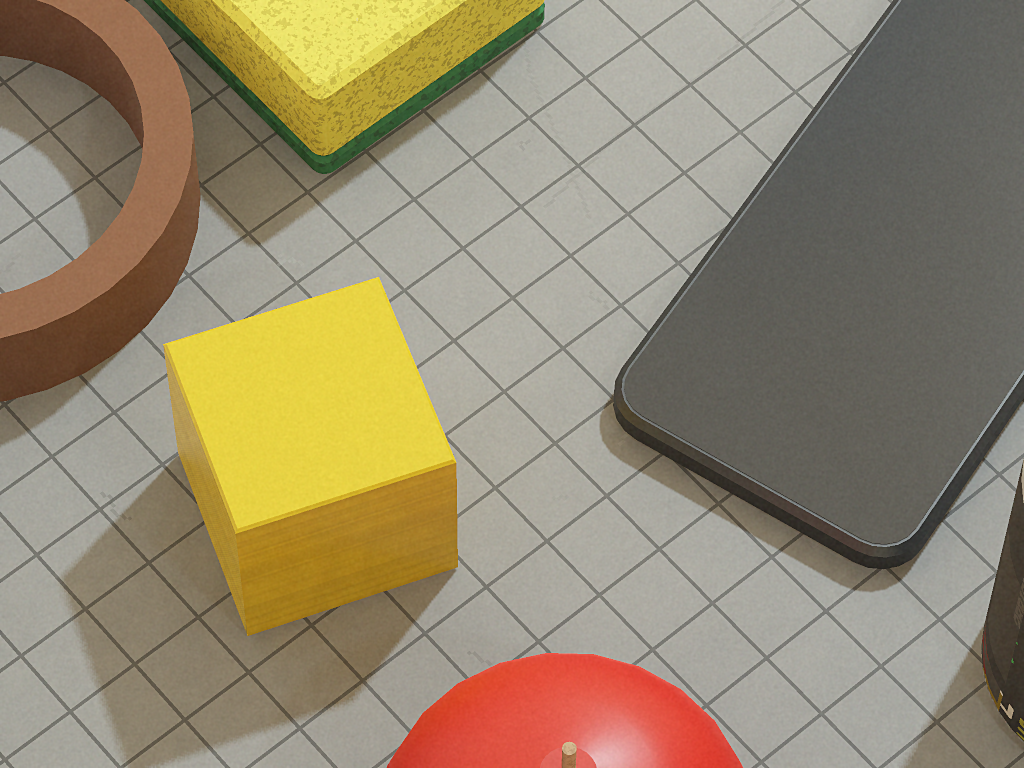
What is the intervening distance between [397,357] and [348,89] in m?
0.076

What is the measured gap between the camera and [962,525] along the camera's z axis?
0.797 metres

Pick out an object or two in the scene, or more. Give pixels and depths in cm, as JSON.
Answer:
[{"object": "cube", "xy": [314, 455], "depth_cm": 75.4}]

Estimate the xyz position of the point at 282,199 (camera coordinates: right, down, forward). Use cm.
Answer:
(-4.8, -3.8, 83.5)

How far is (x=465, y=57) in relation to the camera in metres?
0.842

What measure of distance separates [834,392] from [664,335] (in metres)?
0.036

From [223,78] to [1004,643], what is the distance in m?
0.213

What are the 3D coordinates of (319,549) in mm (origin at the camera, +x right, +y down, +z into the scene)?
(-37, 31, 763)

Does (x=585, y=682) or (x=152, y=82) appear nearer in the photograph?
(x=585, y=682)

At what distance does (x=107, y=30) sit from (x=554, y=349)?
11.3 centimetres

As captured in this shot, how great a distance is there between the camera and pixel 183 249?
2.691 feet

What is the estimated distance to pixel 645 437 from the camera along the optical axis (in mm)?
801

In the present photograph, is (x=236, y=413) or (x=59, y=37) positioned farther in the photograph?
(x=59, y=37)

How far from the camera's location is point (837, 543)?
2.587ft

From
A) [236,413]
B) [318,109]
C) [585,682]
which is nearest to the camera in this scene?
[585,682]

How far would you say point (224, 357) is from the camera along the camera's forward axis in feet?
2.508

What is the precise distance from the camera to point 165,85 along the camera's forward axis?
82.0cm

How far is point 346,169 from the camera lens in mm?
838
